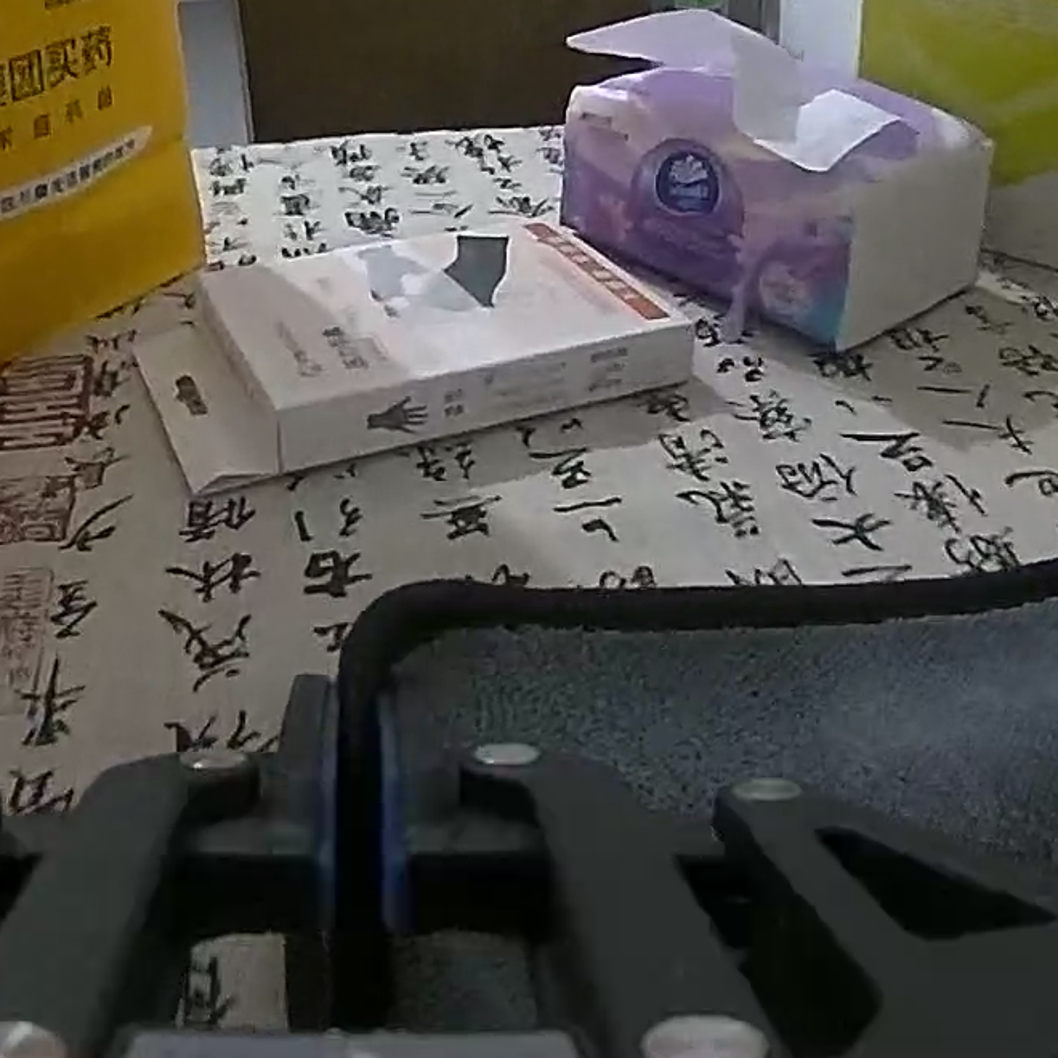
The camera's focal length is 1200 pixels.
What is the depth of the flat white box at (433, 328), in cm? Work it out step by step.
Real size ≈ 15.5 cm
Edge pixels: (147, 392), (641, 282)
Apparent size = √((641 - 147)² + (392 - 282)²) = 506 px
Distance from the camera = focal length · real size / apparent size = 1200 · 15.5 / 506 = 36.8 cm
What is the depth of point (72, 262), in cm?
37.6
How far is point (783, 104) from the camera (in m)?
0.35
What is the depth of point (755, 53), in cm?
35.7
